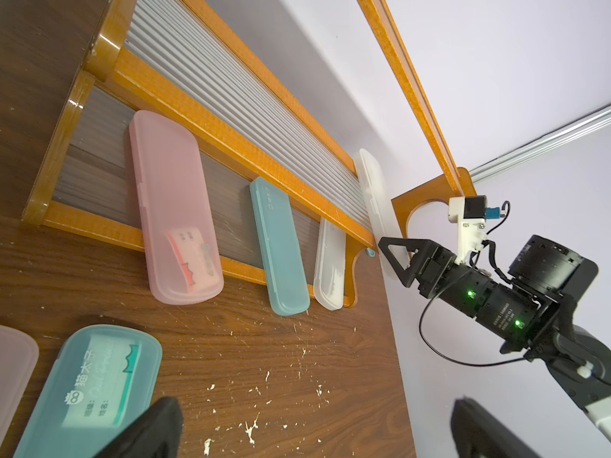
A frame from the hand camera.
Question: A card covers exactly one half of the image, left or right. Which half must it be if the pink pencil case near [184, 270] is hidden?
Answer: left

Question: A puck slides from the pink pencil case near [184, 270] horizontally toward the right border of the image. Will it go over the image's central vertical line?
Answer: yes

